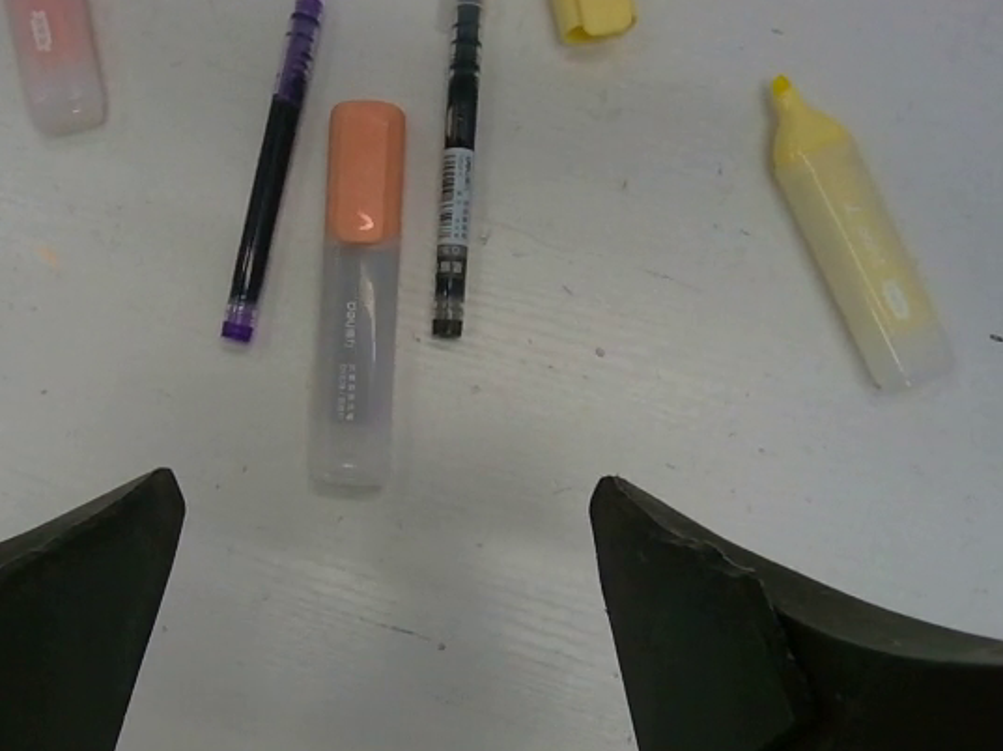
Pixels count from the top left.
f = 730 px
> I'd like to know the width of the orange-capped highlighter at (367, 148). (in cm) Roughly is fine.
2 cm.
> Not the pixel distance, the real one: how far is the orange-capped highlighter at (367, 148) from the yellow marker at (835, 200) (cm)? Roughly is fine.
14 cm.
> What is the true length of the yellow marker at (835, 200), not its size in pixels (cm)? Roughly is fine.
10 cm.
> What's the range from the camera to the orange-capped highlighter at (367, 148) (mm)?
218 mm.
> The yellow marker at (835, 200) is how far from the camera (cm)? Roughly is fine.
22 cm.
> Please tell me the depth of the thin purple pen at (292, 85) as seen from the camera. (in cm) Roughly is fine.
23 cm.
